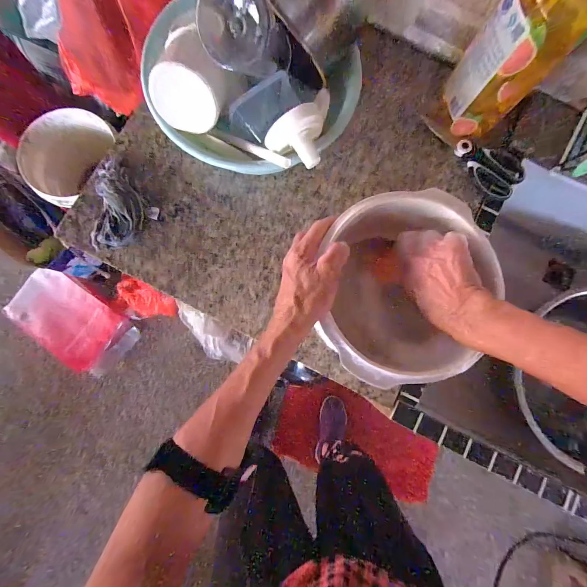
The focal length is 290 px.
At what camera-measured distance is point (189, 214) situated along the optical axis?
48.1 centimetres

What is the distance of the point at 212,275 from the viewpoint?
1.542 ft

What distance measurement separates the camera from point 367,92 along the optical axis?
525 mm

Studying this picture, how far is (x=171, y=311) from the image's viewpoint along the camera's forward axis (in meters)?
1.10

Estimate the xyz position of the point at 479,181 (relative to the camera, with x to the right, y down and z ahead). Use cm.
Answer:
(31.7, -19.2, 49.8)

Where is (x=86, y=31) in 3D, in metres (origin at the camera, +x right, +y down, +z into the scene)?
(-0.385, -0.485, 0.541)

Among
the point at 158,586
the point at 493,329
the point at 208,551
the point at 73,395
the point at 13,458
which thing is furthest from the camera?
the point at 73,395

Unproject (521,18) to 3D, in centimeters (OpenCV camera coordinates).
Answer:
(26.8, -32.2, 34.2)

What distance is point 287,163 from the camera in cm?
36.9

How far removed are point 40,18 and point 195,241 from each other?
0.58 meters

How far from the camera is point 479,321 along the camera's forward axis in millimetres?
279

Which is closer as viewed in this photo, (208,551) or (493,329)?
(208,551)

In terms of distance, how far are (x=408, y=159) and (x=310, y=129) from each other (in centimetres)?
23.1

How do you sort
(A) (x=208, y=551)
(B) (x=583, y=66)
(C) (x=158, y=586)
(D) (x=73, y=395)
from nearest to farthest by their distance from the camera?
(C) (x=158, y=586)
(A) (x=208, y=551)
(B) (x=583, y=66)
(D) (x=73, y=395)

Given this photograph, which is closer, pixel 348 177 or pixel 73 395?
pixel 348 177

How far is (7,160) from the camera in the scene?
1094mm

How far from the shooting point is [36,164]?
0.85 meters

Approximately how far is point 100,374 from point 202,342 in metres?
0.41

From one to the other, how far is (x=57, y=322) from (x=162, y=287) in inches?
39.58

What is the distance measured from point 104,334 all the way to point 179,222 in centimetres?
93.8

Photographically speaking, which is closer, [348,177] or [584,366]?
[584,366]

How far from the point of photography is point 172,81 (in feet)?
1.18

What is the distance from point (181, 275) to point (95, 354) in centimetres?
93.8
